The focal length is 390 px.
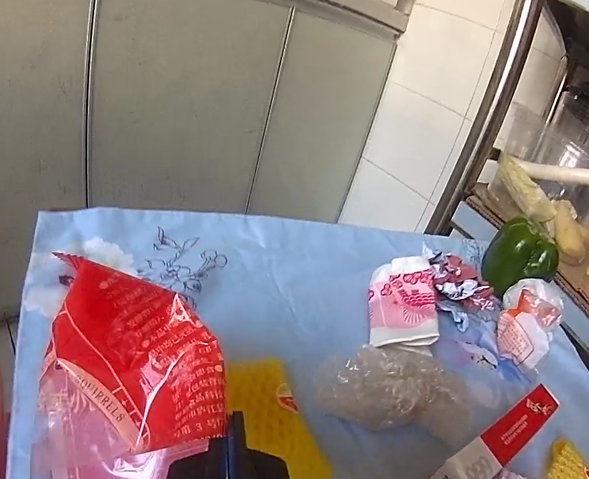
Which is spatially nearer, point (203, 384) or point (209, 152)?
point (203, 384)

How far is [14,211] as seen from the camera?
1.869 feet

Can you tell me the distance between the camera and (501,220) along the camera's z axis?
1.629 feet

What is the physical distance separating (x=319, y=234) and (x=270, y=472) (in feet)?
0.893

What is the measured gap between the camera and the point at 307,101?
90.2 centimetres

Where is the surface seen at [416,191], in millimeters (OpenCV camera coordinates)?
(336, -140, 1049)

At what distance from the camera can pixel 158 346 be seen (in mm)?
115

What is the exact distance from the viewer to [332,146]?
1.055 metres

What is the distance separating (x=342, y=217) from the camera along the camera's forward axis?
4.133 ft

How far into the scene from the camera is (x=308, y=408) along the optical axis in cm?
20.4

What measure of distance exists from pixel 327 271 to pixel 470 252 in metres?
0.212

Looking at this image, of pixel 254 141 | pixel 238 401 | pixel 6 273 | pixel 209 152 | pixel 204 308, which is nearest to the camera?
pixel 238 401

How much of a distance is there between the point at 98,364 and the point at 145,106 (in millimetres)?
646

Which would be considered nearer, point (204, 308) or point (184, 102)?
point (204, 308)

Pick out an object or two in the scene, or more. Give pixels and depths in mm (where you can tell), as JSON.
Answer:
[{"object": "red bag", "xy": [135, 353], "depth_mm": 114}, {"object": "yellow net", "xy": [275, 423]}]

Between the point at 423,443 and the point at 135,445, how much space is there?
176 mm

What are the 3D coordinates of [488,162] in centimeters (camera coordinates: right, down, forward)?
(28.5, -12.4, 52.3)

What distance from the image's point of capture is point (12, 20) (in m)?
0.409
